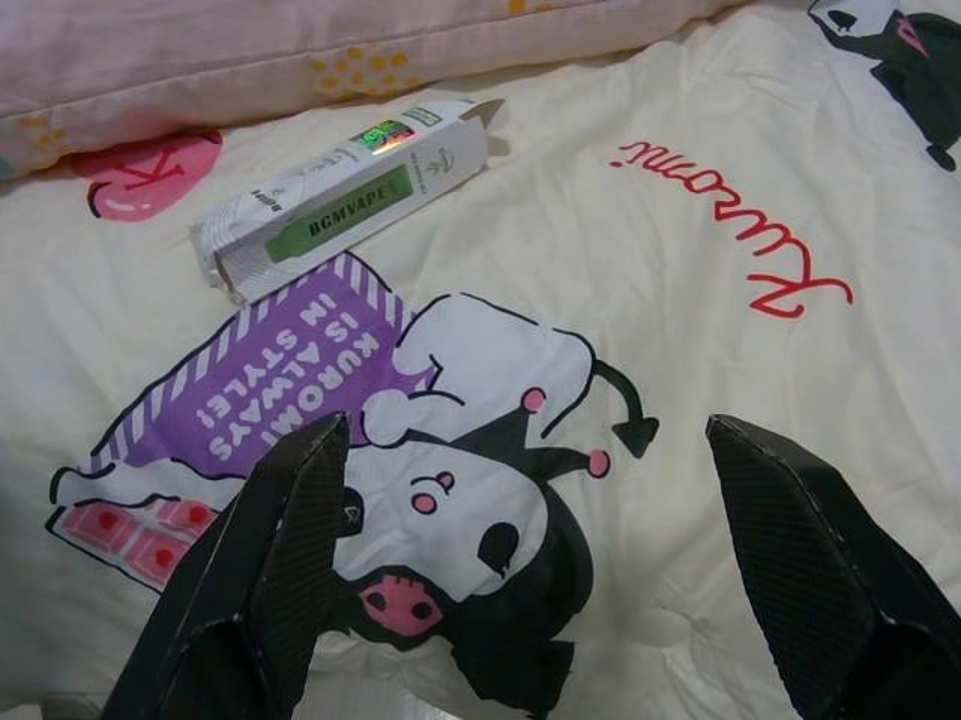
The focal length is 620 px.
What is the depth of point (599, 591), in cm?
26.9
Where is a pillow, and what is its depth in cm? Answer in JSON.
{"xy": [98, 75], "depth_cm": 27.0}
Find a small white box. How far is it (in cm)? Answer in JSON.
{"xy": [281, 228], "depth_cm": 26.9}
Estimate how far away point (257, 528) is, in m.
0.077
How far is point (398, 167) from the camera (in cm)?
29.1
